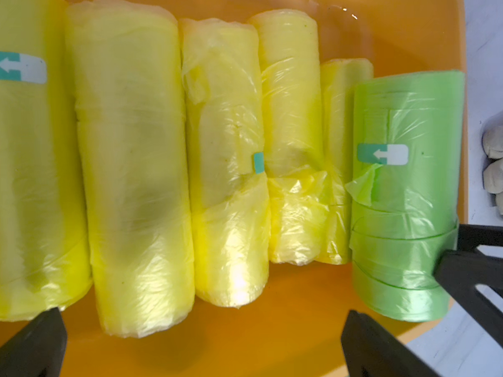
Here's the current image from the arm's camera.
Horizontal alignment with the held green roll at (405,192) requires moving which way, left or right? right
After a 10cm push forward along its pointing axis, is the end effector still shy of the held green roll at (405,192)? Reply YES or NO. NO.
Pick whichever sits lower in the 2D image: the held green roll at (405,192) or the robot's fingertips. The robot's fingertips.
